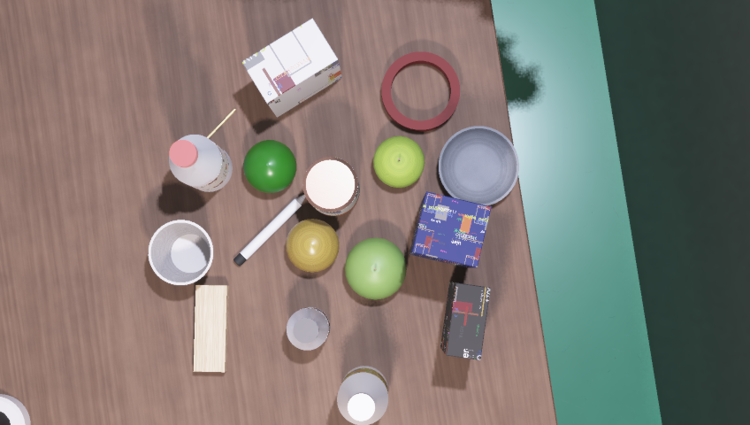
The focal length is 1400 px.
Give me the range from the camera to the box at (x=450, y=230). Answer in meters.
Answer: The depth of the box at (x=450, y=230) is 1.58 m.
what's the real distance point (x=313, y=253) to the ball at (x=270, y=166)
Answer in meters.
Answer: distance from point (x=313, y=253) to the ball at (x=270, y=166) is roughly 0.12 m
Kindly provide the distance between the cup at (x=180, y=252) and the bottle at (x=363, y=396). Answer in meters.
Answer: The straight-line distance between the cup at (x=180, y=252) and the bottle at (x=363, y=396) is 0.36 m.
